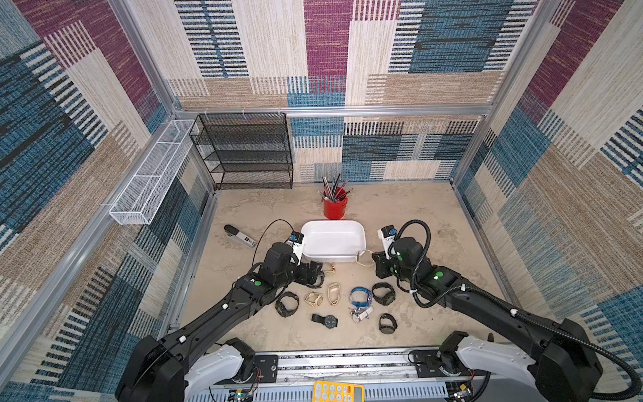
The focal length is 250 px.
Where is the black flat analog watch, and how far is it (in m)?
(330, 321), 0.832 m
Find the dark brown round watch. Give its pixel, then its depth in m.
(385, 329), 0.799 m
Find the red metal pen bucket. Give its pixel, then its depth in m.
(335, 209), 1.108 m
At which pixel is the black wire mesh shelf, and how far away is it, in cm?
(238, 151), 112.3 cm
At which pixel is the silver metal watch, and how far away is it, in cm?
(358, 315), 82.1 cm
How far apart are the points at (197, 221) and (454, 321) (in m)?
1.093
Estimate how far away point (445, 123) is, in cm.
103.5
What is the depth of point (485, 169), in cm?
104.7
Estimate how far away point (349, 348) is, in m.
0.797
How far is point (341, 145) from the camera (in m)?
1.113
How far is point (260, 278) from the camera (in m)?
0.639
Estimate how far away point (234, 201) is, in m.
1.187
